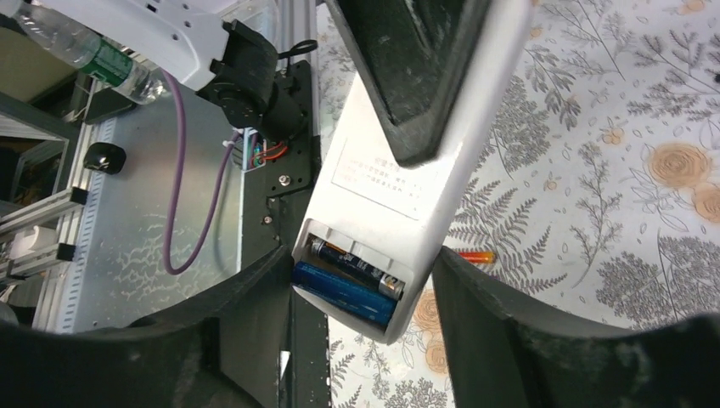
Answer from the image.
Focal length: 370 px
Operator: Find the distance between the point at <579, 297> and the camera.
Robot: The depth is 299 mm.
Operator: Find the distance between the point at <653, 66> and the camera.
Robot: The depth is 328 mm.
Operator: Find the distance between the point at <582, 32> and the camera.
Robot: The depth is 366 mm.
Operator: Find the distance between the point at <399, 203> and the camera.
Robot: The depth is 128 mm.
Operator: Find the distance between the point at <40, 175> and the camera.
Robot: The depth is 2267 mm.
